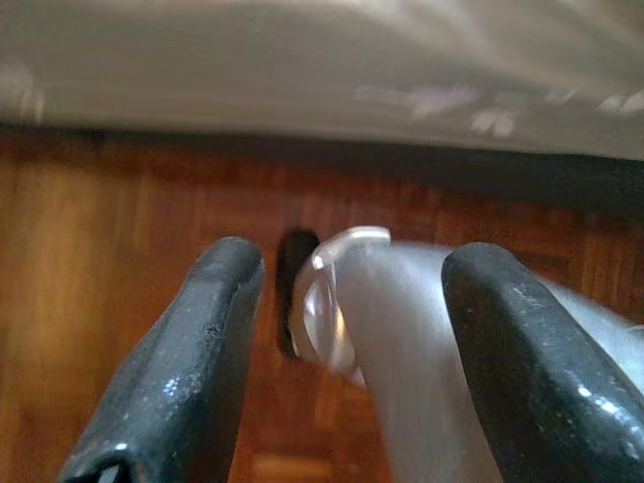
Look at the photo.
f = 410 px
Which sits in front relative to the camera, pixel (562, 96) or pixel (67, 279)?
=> Pixel (562, 96).
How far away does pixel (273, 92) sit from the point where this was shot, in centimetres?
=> 29.3 cm.
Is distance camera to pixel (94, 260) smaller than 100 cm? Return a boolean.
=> True
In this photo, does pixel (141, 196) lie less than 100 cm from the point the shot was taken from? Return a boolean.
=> True
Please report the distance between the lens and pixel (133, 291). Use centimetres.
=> 64.0 cm.
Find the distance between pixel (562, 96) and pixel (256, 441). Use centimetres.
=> 65.2 cm.
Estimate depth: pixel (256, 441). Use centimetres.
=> 67.3 cm.
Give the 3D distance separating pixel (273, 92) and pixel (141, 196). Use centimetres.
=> 42.5 cm.
